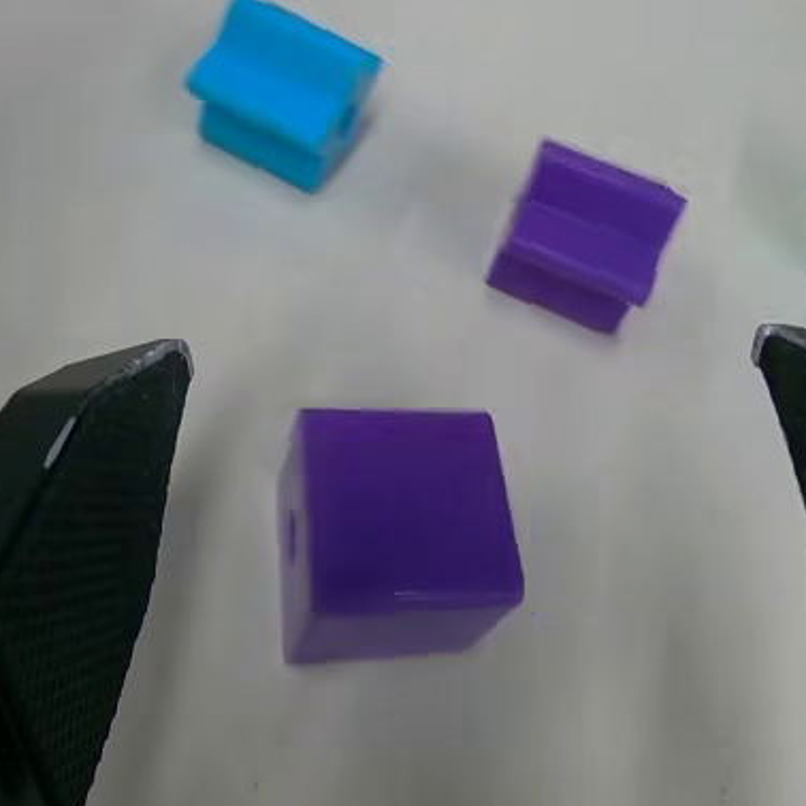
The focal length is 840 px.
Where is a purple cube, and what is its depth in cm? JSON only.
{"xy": [399, 532], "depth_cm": 10.8}
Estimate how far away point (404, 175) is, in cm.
19.0
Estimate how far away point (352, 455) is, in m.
0.114
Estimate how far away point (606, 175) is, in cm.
15.9
